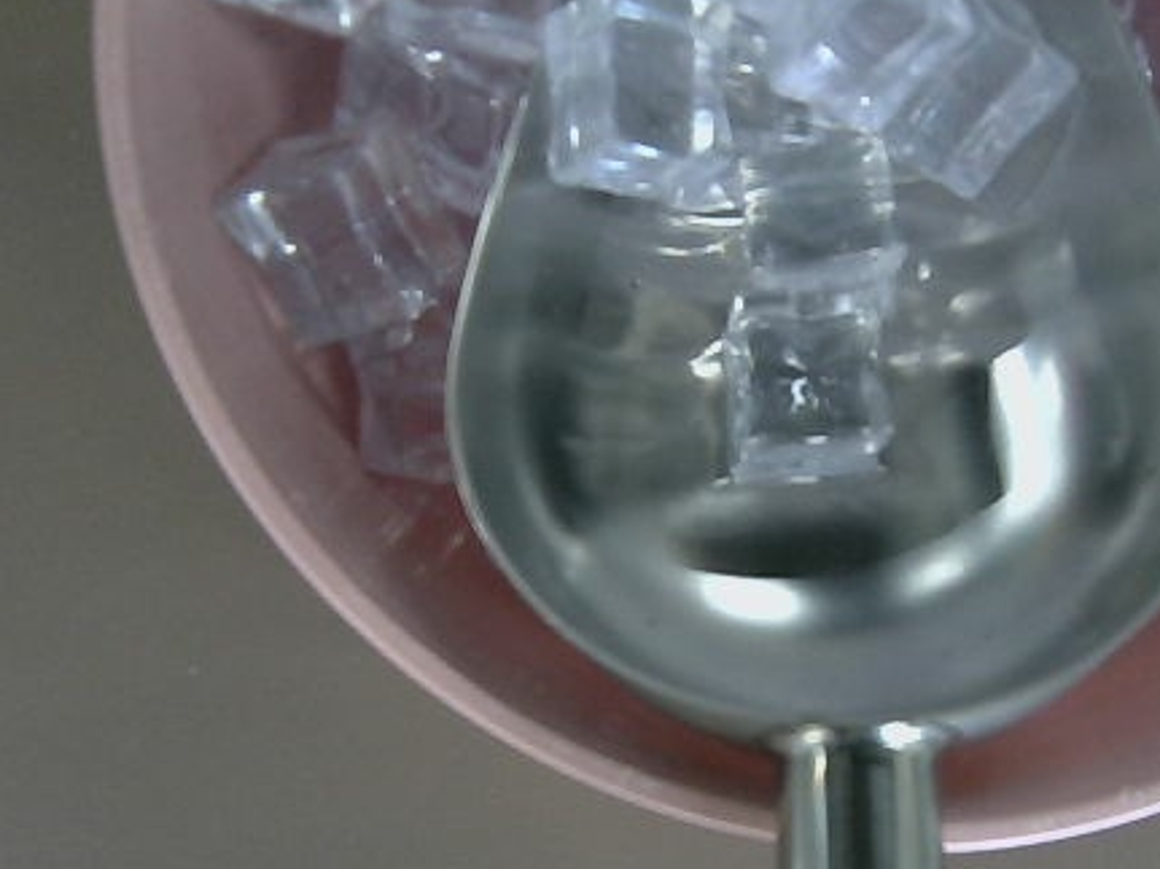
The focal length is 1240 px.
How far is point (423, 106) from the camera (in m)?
0.18
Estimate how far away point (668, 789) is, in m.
0.14
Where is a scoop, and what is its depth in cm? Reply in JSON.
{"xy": [851, 625], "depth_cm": 16.0}
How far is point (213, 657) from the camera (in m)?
0.24
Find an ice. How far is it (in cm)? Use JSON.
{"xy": [337, 219], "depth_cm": 18.2}
